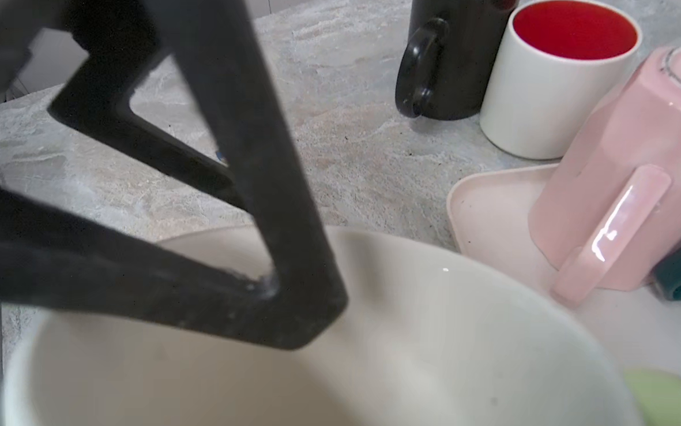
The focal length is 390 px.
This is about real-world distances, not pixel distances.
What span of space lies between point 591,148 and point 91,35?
0.24 m

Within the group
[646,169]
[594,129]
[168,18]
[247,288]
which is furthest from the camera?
[594,129]

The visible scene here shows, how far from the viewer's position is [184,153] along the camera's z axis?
12.3 cm

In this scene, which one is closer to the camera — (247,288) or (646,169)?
(247,288)

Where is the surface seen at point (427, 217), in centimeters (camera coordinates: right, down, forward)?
(6.3, 0.6, 30.0)

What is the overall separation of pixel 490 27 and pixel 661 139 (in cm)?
15.7

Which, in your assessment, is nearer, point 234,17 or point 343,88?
point 234,17

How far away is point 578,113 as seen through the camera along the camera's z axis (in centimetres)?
30.1

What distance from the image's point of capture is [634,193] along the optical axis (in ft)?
0.67

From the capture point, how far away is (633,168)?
0.21 m

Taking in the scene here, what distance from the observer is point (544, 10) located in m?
0.33

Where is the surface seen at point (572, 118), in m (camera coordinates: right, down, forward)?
(0.165, -0.062, 0.304)

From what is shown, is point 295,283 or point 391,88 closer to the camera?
point 295,283

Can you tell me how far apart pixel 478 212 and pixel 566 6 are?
165 millimetres

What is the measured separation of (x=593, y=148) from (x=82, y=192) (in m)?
0.37

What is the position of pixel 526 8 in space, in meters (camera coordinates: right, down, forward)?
(0.137, -0.141, 0.322)

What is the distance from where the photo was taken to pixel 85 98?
0.11 metres

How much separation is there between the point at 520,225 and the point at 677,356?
0.11 m

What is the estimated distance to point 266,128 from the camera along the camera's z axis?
0.174ft

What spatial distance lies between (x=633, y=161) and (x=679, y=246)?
0.200ft

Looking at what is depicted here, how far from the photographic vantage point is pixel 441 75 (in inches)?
13.51

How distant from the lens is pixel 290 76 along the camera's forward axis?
422 mm

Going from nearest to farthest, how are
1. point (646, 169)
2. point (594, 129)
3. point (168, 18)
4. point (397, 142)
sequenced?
1. point (168, 18)
2. point (646, 169)
3. point (594, 129)
4. point (397, 142)
